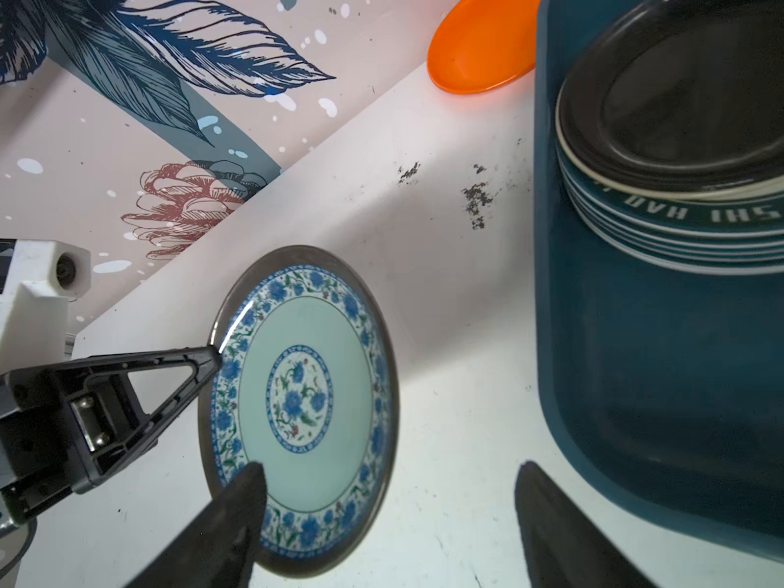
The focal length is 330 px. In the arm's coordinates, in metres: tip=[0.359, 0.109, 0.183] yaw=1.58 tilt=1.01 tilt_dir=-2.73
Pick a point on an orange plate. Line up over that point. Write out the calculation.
Orange plate: at (482, 50)
Going straight down, the gripper lands at: (519, 461)
Gap right in the image ≈ 0.026 m (as if seen from straight overhead; perspective puts the point's pixel left of the landing spot)
Gap up in the image ≈ 0.379 m
Image right, in the arm's axes = (cos(yaw), sin(yaw)) = (cos(1.58), sin(1.58)) = (-0.009, 1.000)
Image up, in the arm's axes = (-sin(yaw), cos(yaw)) = (-1.000, -0.009)
Move = gap right × image right + gap up × image up = 0.026 × (-0.009, 1.000) + 0.379 × (-1.000, -0.009) = (-0.379, 0.023) m
Goal = tip + move = (0.359, 0.109) + (-0.379, 0.023) = (-0.020, 0.132) m
Length of the move = √((-0.379)² + 0.023²) = 0.380 m
Lined up already (within 0.02 m)? 0.380 ≥ 0.02, so no
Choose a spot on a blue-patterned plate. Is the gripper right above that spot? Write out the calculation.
Blue-patterned plate: at (300, 405)
Going straight down, the gripper lands at: (519, 461)
Gap right in the image ≈ -0.087 m
Gap up in the image ≈ 0.028 m
Image right, in the arm's axes = (cos(yaw), sin(yaw)) = (cos(1.58), sin(1.58)) = (-0.009, 1.000)
Image up, in the arm's axes = (-sin(yaw), cos(yaw)) = (-1.000, -0.009)
Move = gap right × image right + gap up × image up = -0.087 × (-0.009, 1.000) + 0.028 × (-1.000, -0.009) = (-0.027, -0.087) m
Goal = tip + move = (0.359, 0.109) + (-0.027, -0.087) = (0.332, 0.022) m
Length of the move = √((-0.027)² + (-0.087)²) = 0.091 m
Lined up (within 0.02 m)? 0.091 ≥ 0.02, so no
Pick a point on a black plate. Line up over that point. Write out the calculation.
Black plate: at (711, 94)
Going straight down, the gripper lands at: (519, 461)
Gap right in the image ≈ 0.148 m
Gap up in the image ≈ 0.179 m
Image right, in the arm's axes = (cos(yaw), sin(yaw)) = (cos(1.58), sin(1.58)) = (-0.009, 1.000)
Image up, in the arm's axes = (-sin(yaw), cos(yaw)) = (-1.000, -0.009)
Move = gap right × image right + gap up × image up = 0.148 × (-0.009, 1.000) + 0.179 × (-1.000, -0.009) = (-0.180, 0.146) m
Goal = tip + move = (0.359, 0.109) + (-0.180, 0.146) = (0.179, 0.255) m
Length of the move = √((-0.180)² + 0.146²) = 0.232 m
Lined up already (within 0.02 m)? 0.232 ≥ 0.02, so no
